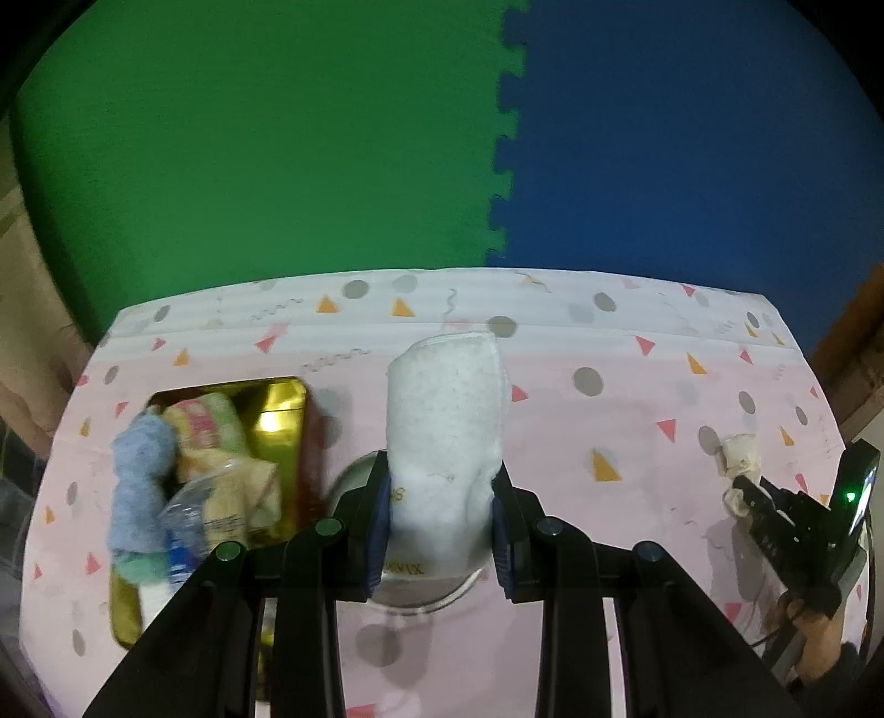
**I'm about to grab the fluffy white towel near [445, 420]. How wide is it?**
The breadth of the fluffy white towel near [445, 420] is about 4 cm.

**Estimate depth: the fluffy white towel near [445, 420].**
The fluffy white towel near [445, 420] lies at roughly 11 cm from the camera.

